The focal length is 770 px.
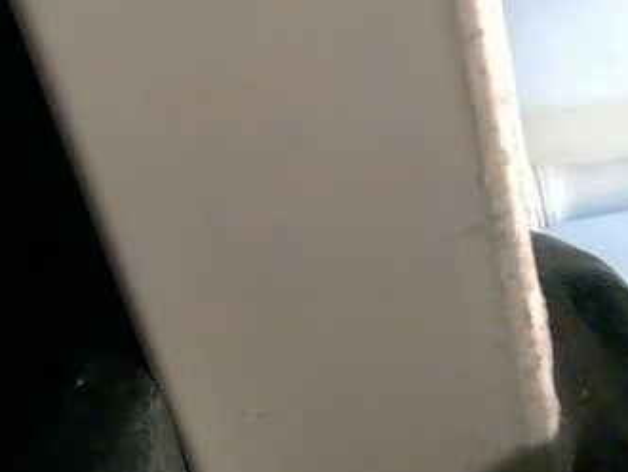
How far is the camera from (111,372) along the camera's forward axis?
68 millimetres

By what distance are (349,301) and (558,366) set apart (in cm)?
1.9

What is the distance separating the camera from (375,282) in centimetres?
6.4

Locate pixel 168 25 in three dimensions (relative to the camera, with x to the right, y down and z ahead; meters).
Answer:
(-0.011, -0.016, 0.059)

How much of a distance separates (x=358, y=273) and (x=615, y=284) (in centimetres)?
2.4

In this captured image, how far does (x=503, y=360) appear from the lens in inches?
2.55

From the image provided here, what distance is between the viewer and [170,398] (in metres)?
0.07

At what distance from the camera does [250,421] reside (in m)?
0.07

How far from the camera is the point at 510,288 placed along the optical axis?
63 mm

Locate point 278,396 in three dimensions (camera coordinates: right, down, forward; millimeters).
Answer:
(-3, 14, 68)

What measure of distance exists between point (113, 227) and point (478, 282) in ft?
0.10

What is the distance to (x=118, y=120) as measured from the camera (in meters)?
0.06

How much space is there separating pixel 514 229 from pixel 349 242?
13 millimetres

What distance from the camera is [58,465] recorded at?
6.1cm

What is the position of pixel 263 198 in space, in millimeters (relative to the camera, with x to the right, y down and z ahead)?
(-4, -3, 62)

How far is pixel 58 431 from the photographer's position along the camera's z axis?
0.06 metres
